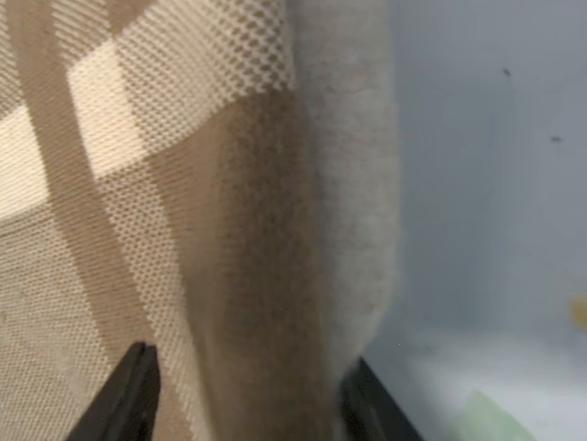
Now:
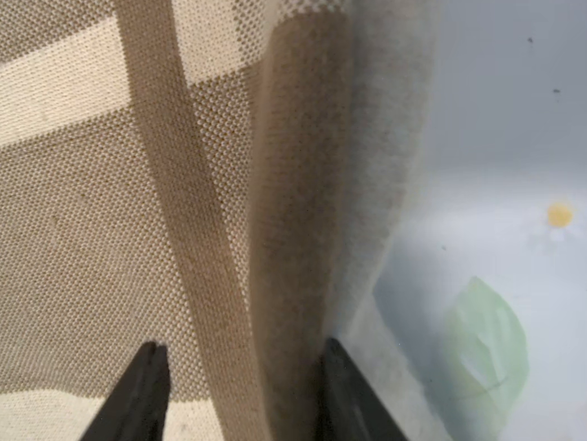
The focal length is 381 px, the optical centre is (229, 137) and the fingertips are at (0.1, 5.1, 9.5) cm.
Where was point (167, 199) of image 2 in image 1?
[96, 302]
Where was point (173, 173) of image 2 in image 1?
[97, 274]
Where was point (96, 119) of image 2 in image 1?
[22, 215]
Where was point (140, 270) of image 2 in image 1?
[82, 376]
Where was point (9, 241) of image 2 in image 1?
out of view
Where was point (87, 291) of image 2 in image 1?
[42, 390]
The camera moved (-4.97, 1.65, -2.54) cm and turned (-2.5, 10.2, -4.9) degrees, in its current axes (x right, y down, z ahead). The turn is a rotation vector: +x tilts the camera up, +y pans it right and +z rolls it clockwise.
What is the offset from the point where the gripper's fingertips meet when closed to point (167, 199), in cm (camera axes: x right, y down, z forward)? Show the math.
Match in image 1: (96, 302)
Lens distortion: small
With the camera's turn undone = (96, 302) rotated by (2.5, -10.2, 4.9) degrees = (3, 280)
Disparity in x = 3 - 167 = -164 px
Pixels from centre = 3 - 229 = -226 px
Depth = (focal length * move right - pixels from centre * move ahead) / disparity = (381 * (-4.97) - (-226) * (-2.54)) / (-164) = (-1893.57 - 574.04) / (-164) = -2467.61 / (-164) = 15.0 cm
Right of the camera = (x - centre x) * depth / focal length = (167 - 229) * 15.0 / 381 = -2.4 cm
Down from the camera = (y - centre y) * depth / focal length = (199 - 137) * 15.0 / 381 = 2.4 cm
From the fingertips = (right, down, depth) - fingertips = (-2.4, 2.4, 15.0) - (0.1, 5.1, 9.5) = (-2.5, -2.7, 5.5) cm
Is that point where the fingertips would close? no
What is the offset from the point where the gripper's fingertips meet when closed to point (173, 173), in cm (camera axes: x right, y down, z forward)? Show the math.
Match in image 1: (97, 274)
Lens distortion: small
With the camera's turn undone = (97, 274) rotated by (2.5, -10.2, 4.9) degrees = (6, 251)
Disparity in x = 6 - 173 = -167 px
Pixels from centre = 6 - 229 = -223 px
Depth = (focal length * move right - pixels from centre * move ahead) / disparity = (381 * (-4.97) - (-223) * (-2.54)) / (-167) = (-1893.57 - 566.42) / (-167) = -2459.99 / (-167) = 14.7 cm
Right of the camera = (x - centre x) * depth / focal length = (173 - 229) * 14.7 / 381 = -2.2 cm
Down from the camera = (y - centre y) * depth / focal length = (173 - 137) * 14.7 / 381 = 1.4 cm
From the fingertips = (right, down, depth) - fingertips = (-2.2, 1.4, 14.7) - (0.1, 5.1, 9.5) = (-2.3, -3.7, 5.2) cm
Is that point where the fingertips would close? no
